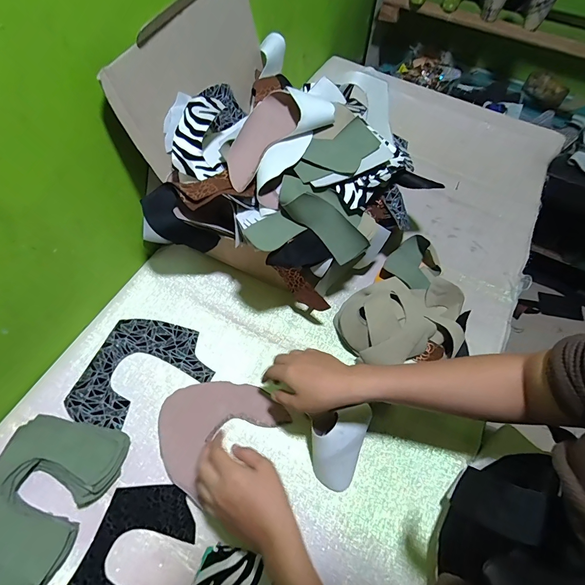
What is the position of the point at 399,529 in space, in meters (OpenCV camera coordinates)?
(0.136, 0.297, 0.446)

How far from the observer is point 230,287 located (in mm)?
595

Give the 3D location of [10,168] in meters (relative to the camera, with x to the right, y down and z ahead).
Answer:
(-0.287, -0.127, 0.354)

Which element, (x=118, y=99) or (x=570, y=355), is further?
(x=118, y=99)

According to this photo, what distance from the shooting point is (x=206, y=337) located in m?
0.56

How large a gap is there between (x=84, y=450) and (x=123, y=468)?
0.06 meters

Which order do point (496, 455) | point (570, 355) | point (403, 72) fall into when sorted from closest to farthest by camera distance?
point (570, 355), point (496, 455), point (403, 72)

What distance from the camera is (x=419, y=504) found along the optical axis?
0.46m

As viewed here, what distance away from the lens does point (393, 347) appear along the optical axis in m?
0.51

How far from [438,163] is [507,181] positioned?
14.9 centimetres

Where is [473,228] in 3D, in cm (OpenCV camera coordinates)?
(35.6, -12.7, 66.4)

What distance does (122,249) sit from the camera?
55.1 centimetres

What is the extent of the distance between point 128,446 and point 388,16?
44.59 inches

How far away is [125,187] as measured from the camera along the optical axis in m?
0.51

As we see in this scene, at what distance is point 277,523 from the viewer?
1.168ft

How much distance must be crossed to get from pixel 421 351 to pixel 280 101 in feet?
1.41

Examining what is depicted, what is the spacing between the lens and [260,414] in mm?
505

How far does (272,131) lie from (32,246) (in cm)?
33.2

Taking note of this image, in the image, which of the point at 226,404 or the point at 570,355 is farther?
the point at 226,404

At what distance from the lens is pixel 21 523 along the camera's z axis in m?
0.42

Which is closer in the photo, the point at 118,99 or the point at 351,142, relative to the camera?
the point at 118,99

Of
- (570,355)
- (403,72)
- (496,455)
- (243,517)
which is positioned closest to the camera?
(570,355)

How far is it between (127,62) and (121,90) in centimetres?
3.2
